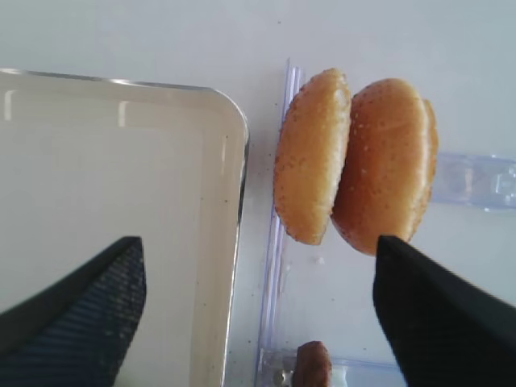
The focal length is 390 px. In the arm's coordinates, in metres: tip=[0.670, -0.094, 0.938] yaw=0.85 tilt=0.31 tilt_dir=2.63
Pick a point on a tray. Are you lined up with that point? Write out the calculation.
Tray: at (110, 159)
Going straight down, the gripper lands at: (272, 201)
Offset right in the picture ≈ -0.109 m
Offset up in the picture ≈ 0.028 m
Picture right, in the arm's axes = (cos(yaw), sin(yaw)) = (cos(0.85), sin(0.85)) = (0.660, 0.751)
Picture up, in the arm's axes = (-sin(yaw), cos(yaw)) = (-0.751, 0.660)
Move = offset right × picture right + offset up × picture up = -0.109 × (0.660, 0.751) + 0.028 × (-0.751, 0.660) = (-0.093, -0.063) m
Goal = tip + move = (0.670, -0.094) + (-0.093, -0.063) = (0.577, -0.157) m
Length of the move = √((-0.093)² + (-0.063)²) = 0.112 m
Lined up (within 0.02 m)? 0.112 ≥ 0.02, so no
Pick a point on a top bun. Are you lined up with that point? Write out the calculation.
Top bun: at (310, 155)
Going straight down, the gripper lands at: (272, 201)
Offset right in the picture ≈ 0.019 m
Offset up in the picture ≈ 0.033 m
Picture right, in the arm's axes = (cos(yaw), sin(yaw)) = (cos(0.85), sin(0.85)) = (0.660, 0.751)
Picture up, in the arm's axes = (-sin(yaw), cos(yaw)) = (-0.751, 0.660)
Move = offset right × picture right + offset up × picture up = 0.019 × (0.660, 0.751) + 0.033 × (-0.751, 0.660) = (-0.012, 0.036) m
Goal = tip + move = (0.670, -0.094) + (-0.012, 0.036) = (0.658, -0.058) m
Length of the move = √((-0.012)² + 0.036²) = 0.038 m
Lined up (within 0.02 m)? 0.038 ≥ 0.02, so no
